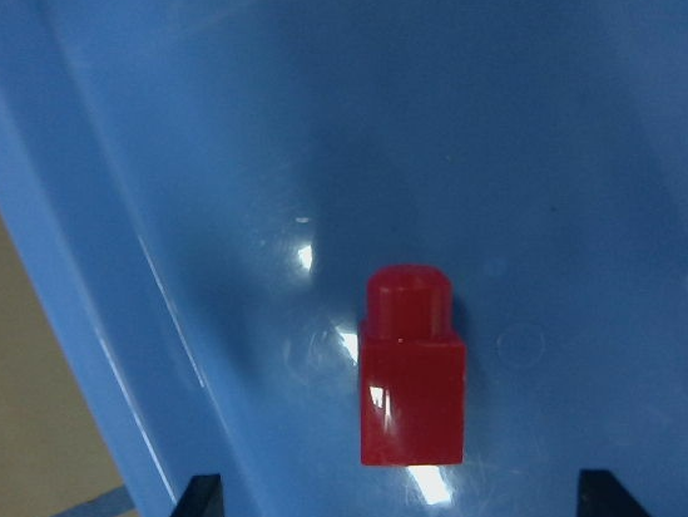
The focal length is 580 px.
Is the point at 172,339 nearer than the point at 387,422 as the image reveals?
No

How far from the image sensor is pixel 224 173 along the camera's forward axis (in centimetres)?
19.3

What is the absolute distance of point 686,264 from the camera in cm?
19.5

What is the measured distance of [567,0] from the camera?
0.605ft

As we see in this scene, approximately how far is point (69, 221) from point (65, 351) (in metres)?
0.038

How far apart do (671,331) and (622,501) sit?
0.095 meters

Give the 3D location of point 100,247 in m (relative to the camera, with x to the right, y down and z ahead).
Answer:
(-0.074, -0.003, 0.179)

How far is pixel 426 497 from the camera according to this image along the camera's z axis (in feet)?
0.684

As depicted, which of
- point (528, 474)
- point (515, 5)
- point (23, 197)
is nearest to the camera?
point (23, 197)

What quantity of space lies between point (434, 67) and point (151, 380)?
13.4 centimetres

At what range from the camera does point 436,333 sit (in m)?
0.176

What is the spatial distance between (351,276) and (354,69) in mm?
67

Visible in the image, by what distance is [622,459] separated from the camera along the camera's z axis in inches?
8.07

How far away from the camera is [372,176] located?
0.634 feet

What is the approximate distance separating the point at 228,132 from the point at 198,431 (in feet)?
0.327

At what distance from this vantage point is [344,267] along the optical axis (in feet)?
0.648

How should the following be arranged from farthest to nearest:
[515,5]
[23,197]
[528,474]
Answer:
[528,474], [515,5], [23,197]

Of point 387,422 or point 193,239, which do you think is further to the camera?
point 193,239

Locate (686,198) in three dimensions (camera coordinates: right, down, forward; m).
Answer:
(0.114, -0.020, 0.192)

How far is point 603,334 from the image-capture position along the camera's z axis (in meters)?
0.199

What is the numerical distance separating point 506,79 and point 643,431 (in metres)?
0.131

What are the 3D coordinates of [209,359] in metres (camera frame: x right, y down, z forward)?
(-0.047, 0.035, 0.202)
